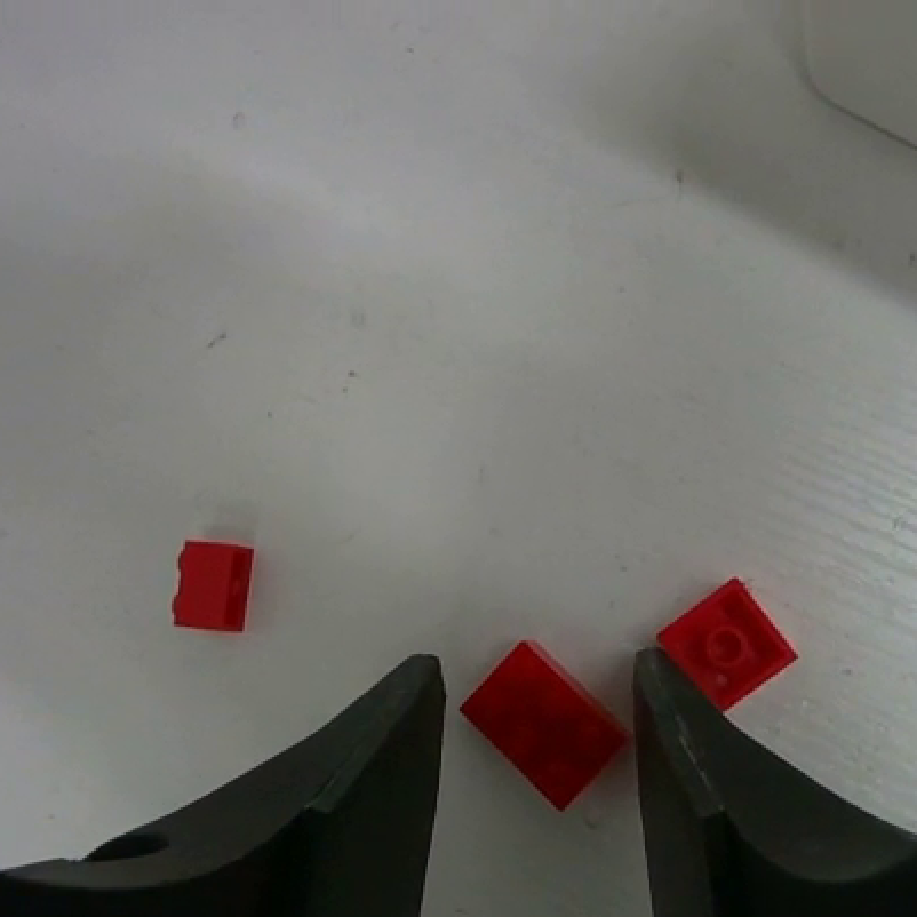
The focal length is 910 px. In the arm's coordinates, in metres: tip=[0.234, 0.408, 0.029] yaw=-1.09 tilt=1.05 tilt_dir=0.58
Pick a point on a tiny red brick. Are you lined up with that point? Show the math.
Tiny red brick: at (531, 710)
Going straight down, the gripper lands at: (543, 673)
Error right in the picture ≈ -0.002 m
Error up in the picture ≈ -0.007 m
Picture right, in the arm's axes = (cos(yaw), sin(yaw)) = (cos(-1.09), sin(-1.09)) = (0.462, -0.887)
Picture up, in the arm's axes = (-sin(yaw), cos(yaw)) = (0.887, 0.462)
Move = error right · picture right + error up · picture up = -0.002 · (0.462, -0.887) + (-0.007) · (0.887, 0.462) = (-0.007, -0.001) m
Target = tip + move = (0.234, 0.408) + (-0.007, -0.001) = (0.227, 0.407) m
Distance to move = √((-0.007)² + (-0.001)²) = 0.007 m
Lined up (within 0.02 m)? 0.007 < 0.02, so yes
